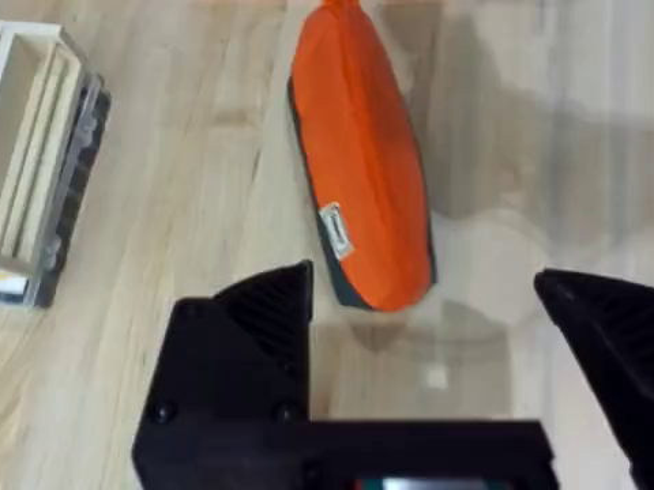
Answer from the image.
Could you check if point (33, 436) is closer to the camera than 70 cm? Yes.
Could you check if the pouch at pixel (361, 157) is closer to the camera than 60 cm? Yes.
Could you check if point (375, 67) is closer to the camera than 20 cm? No.
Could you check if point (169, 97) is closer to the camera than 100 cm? Yes.
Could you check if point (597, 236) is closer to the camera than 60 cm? Yes.
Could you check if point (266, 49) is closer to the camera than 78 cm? Yes.
